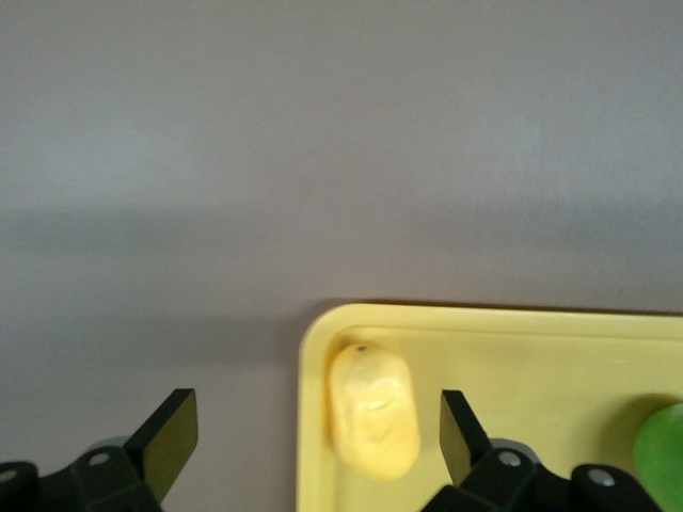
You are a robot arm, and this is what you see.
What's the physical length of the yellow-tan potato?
about 7.9cm
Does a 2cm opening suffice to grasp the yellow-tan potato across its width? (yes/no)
no
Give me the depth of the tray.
about 26.0cm
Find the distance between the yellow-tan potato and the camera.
about 23.6cm
